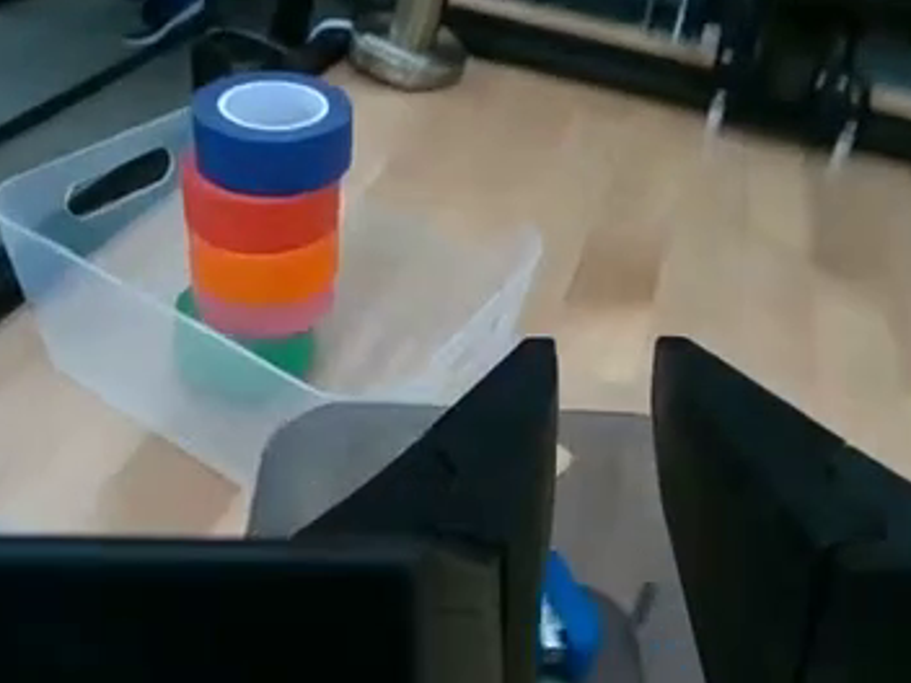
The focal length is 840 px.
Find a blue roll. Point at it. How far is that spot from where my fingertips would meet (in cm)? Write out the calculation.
Where the fingertips would meet: pixel (600, 375), depth ≈ 11.0 cm
Blue roll: pixel (270, 115), depth ≈ 32.2 cm
Forward = object depth - fingertip depth = 32.2 - 11.0 = 21.2 cm
Right of the fingertips ≈ -10.7 cm
Down from the fingertips ≈ -6.3 cm
Total distance = √(forward² + right² + down²) = √(21.2² + (-10.7)² + (-6.3)²) = 24.6 cm
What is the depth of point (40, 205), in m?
0.351
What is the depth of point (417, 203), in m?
0.525
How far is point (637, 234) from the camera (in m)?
0.536
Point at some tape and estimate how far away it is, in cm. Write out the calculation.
Pixel: (275, 280)
Edges: (192, 269), (335, 269)
Span in pixels = 335 - 192 = 143 px
Physical span ≈ 5.7 cm
Depth = focal length · physical span / span in pixels = 840 · 5.7 / 143 = 33.5 cm
